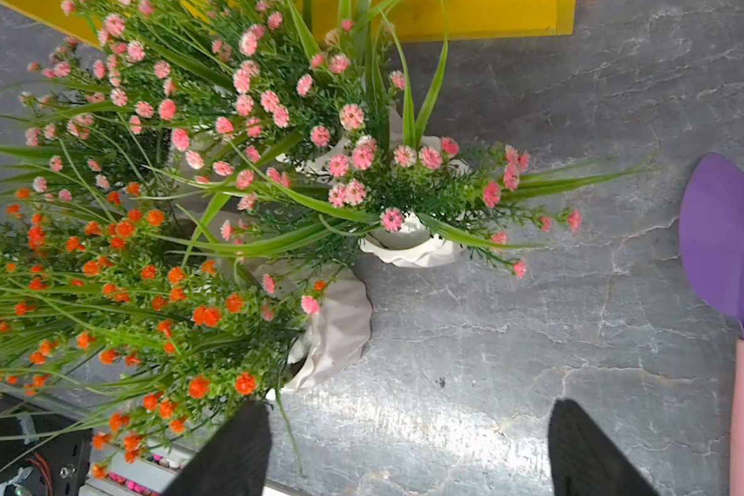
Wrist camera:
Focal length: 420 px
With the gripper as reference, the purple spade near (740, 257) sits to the right.
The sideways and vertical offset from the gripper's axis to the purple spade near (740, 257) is 20.2 centimeters right and 6.1 centimeters down.
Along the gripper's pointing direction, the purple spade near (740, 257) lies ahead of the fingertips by 14.9 centimeters.
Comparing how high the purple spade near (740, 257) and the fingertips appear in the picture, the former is higher.
